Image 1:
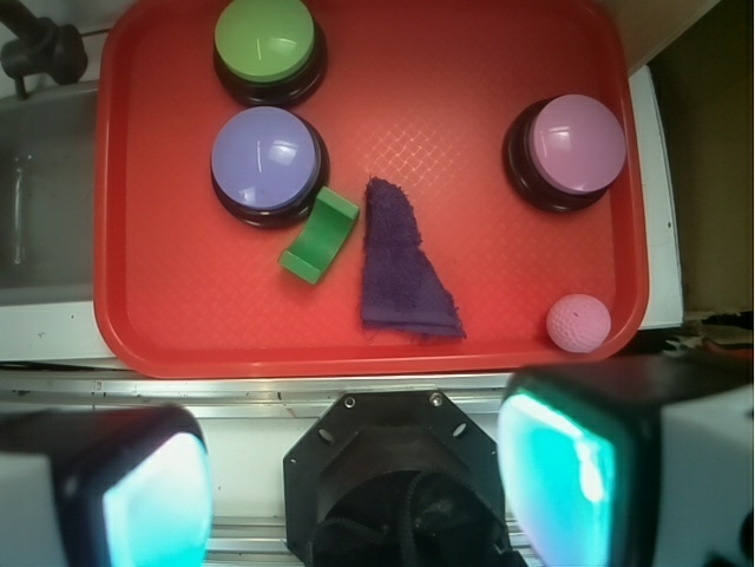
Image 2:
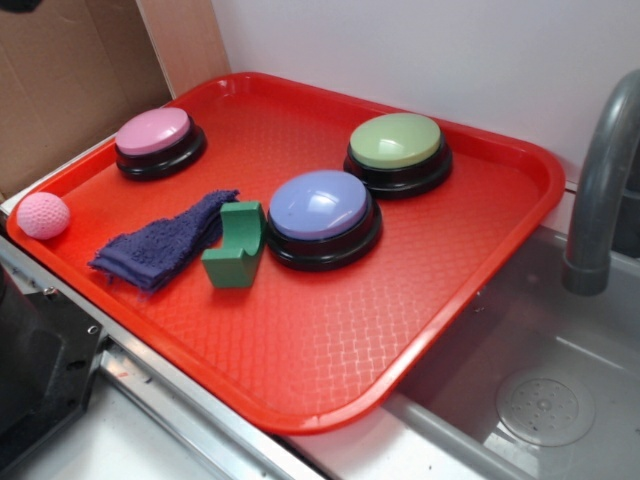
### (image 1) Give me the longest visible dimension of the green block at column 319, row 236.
0.061 m

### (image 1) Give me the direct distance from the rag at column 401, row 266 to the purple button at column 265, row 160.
0.117 m

